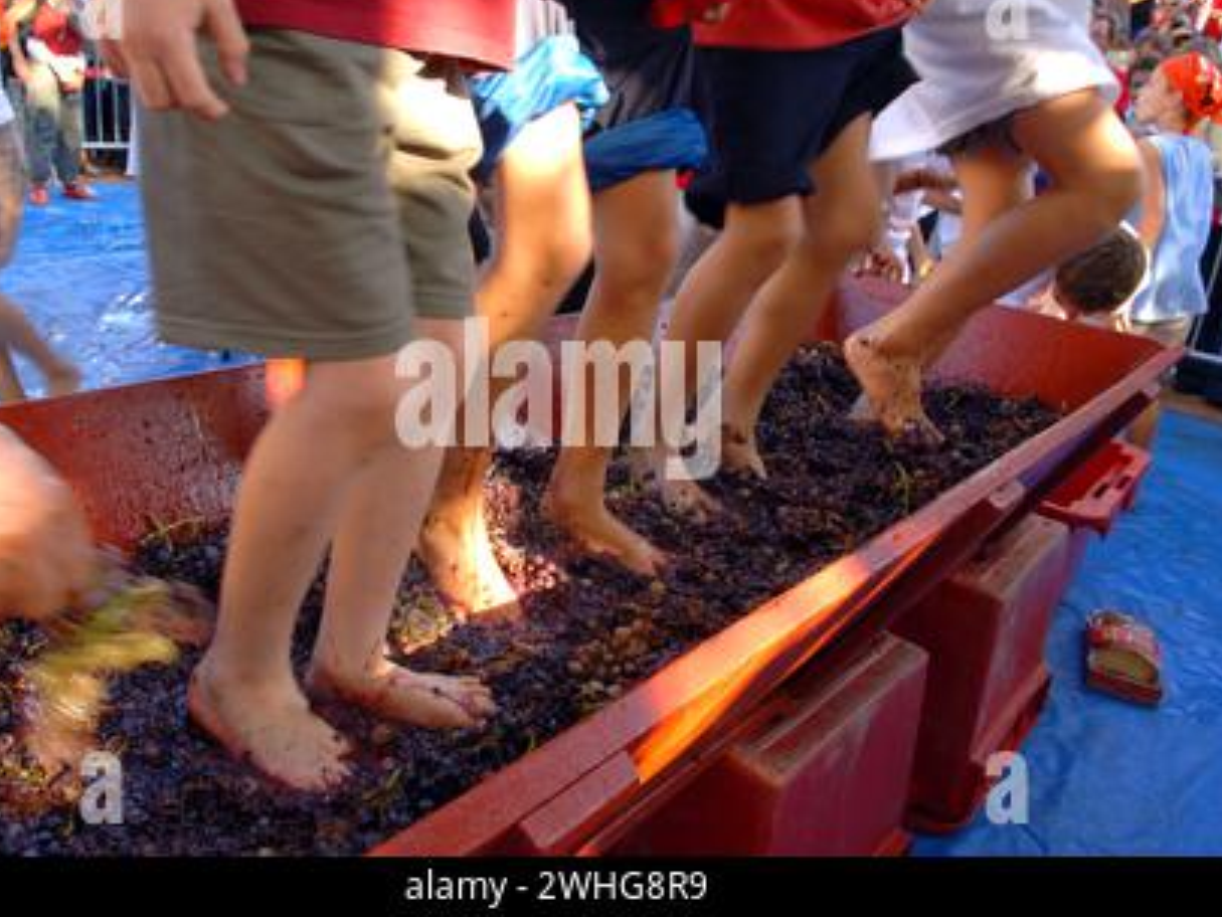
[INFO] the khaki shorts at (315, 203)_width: 1.1 ft.
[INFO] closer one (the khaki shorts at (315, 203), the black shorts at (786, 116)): The khaki shorts.
